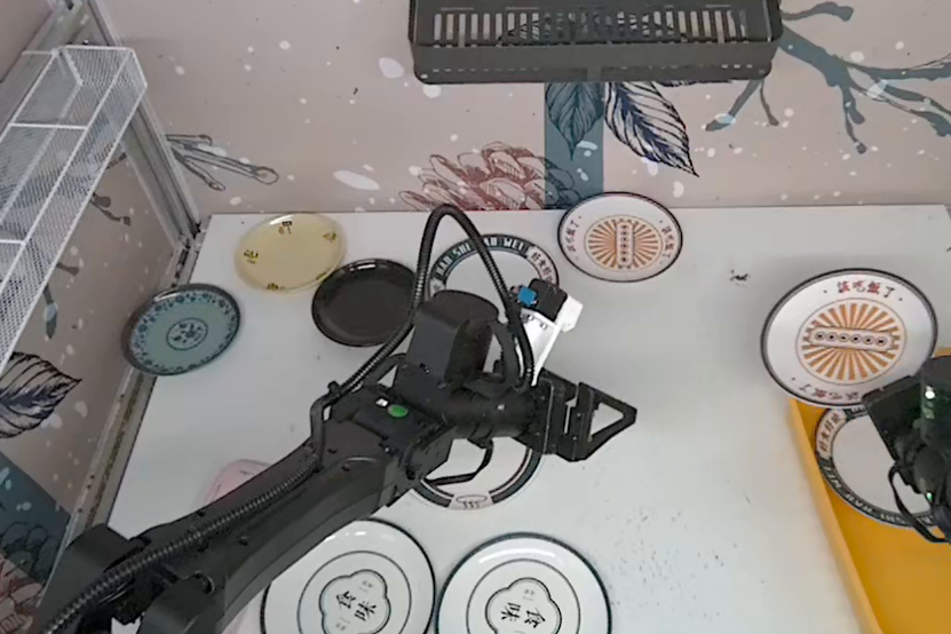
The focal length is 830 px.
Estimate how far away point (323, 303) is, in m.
1.107
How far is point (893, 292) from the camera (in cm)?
89.6
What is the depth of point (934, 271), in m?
1.174
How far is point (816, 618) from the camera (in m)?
0.863
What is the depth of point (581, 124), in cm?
116.0
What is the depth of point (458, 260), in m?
1.169
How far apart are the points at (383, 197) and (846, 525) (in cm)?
77.6
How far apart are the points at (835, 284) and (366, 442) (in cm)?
57.6
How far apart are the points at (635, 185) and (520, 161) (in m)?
0.176
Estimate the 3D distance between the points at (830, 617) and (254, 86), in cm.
93.9
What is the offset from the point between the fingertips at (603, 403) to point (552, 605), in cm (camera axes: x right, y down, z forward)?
-4.9, 21.8, 5.5
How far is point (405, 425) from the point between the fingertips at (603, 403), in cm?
24.5
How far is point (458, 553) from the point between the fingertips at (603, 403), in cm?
24.8
